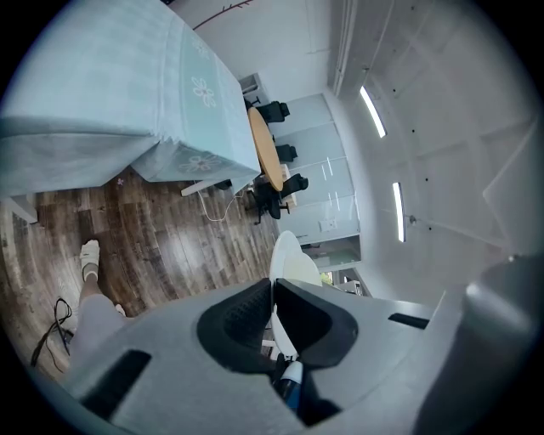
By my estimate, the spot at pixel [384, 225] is 2.96 m from the camera.
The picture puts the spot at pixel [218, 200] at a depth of 1.52 m.
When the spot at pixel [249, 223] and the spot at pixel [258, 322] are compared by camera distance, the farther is the spot at pixel [249, 223].
